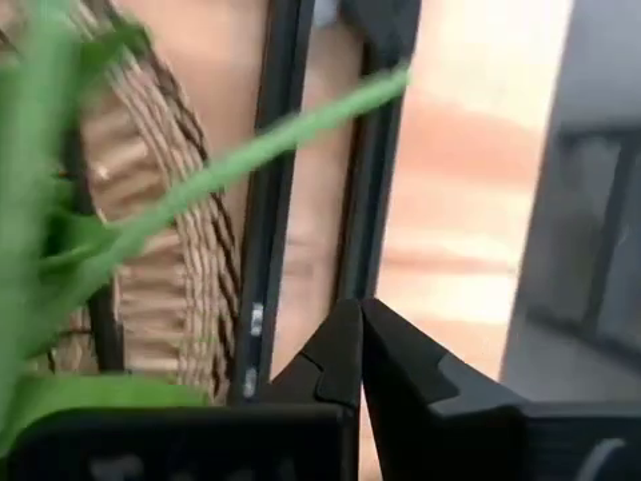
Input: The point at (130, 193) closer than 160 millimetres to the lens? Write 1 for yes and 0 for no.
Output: 0
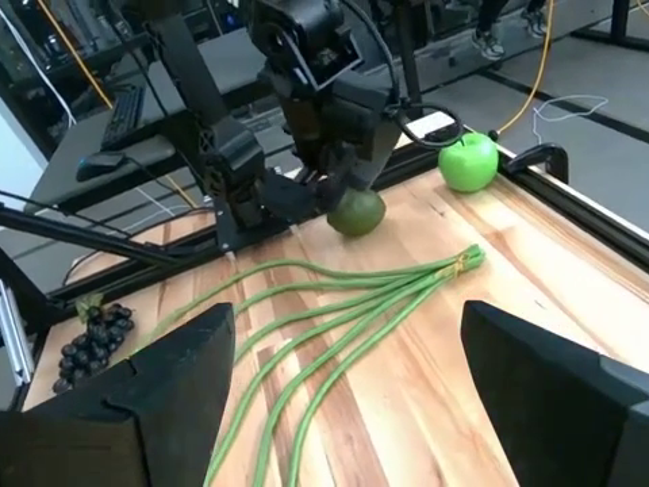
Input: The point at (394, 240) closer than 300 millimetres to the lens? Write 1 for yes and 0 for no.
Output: 0
